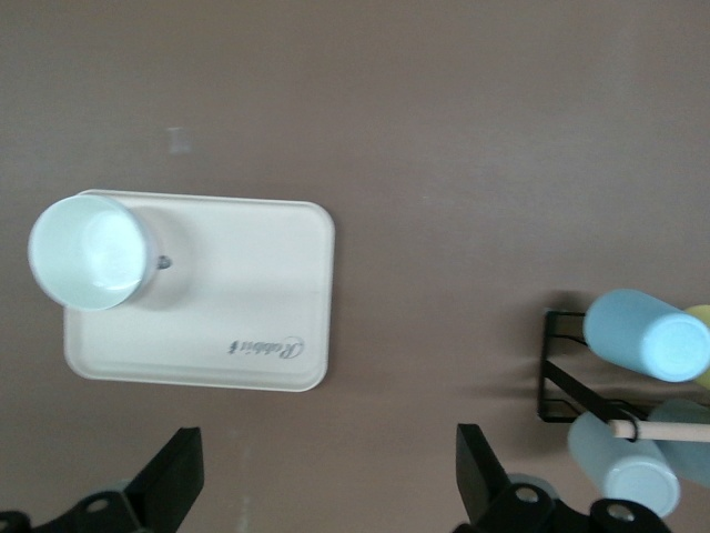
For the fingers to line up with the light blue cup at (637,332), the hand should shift 9.6in right.
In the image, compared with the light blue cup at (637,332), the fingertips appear lower.
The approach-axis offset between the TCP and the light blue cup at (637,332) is 7.6in.
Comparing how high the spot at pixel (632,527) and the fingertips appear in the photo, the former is lower.
